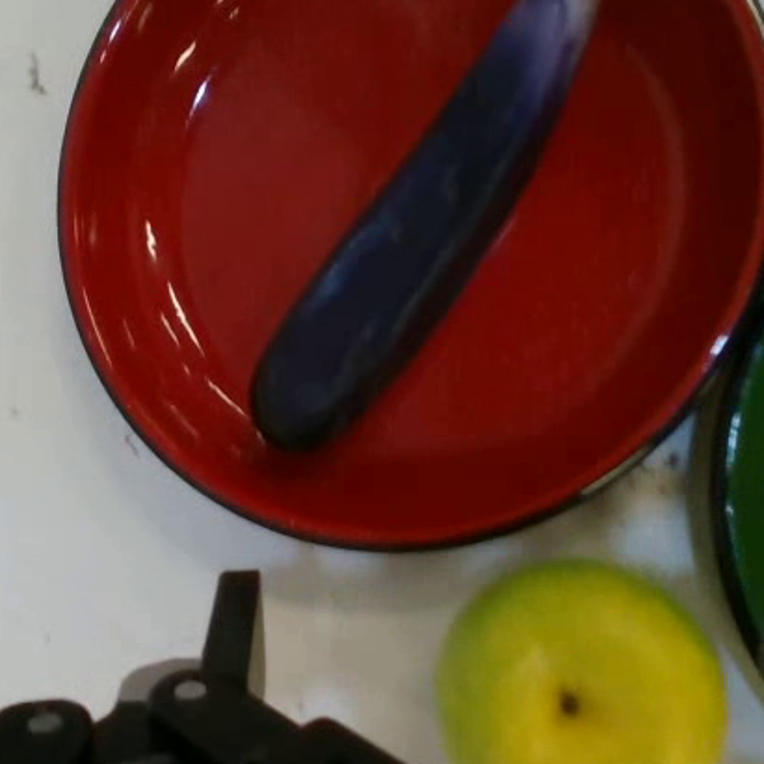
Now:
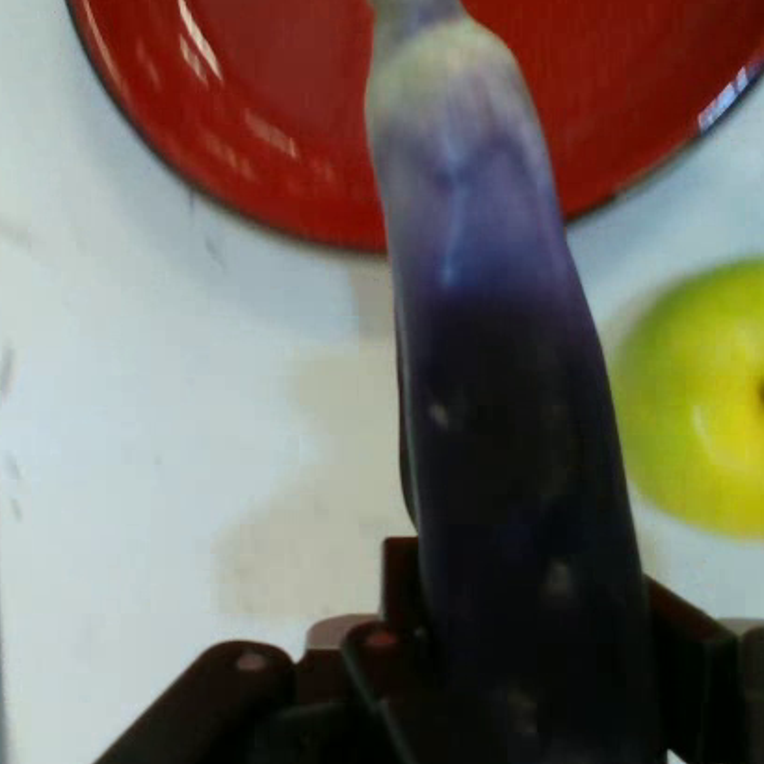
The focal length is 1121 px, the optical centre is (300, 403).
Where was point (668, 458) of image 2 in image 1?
[472, 739]
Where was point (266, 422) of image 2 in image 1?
[150, 616]
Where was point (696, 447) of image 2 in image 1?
[496, 734]
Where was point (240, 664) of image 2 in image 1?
on the gripper
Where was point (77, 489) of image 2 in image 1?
out of view
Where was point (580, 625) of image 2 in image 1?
out of view
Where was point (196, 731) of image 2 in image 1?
on the gripper
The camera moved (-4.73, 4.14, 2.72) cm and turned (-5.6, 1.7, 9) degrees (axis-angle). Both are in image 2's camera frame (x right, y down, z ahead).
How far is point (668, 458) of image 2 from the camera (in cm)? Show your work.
In image 1: (472, 739)
Lens distortion: small
Without the rotation = (472, 739) rotated by (5.6, -1.7, -9) degrees = (475, 594)
Parallax in x = 475 - 668 = -193 px
Pixels from centre = 475 - 300 = 175 px
Depth = (focal length × move right - pixels from centre × move ahead) / parallax = (1121 × (-4.73) - 175 × 2.72) / (-193) = (-5302.33 - 476) / (-193) = -5778.33 / (-193) = 29.9 cm
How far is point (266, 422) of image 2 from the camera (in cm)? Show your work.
In image 1: (150, 616)
Lens distortion: small
Without the rotation = (150, 616) rotated by (5.6, -1.7, -9) degrees = (145, 528)
Parallax in x = 145 - 266 = -121 px
Pixels from centre = 145 - 300 = -155 px
Depth = (focal length × move right - pixels from centre × move ahead) / parallax = (1121 × (-4.73) - (-155) × 2.72) / (-121) = (-5302.33 - (-421.6)) / (-121) = -4880.73 / (-121) = 40.3 cm
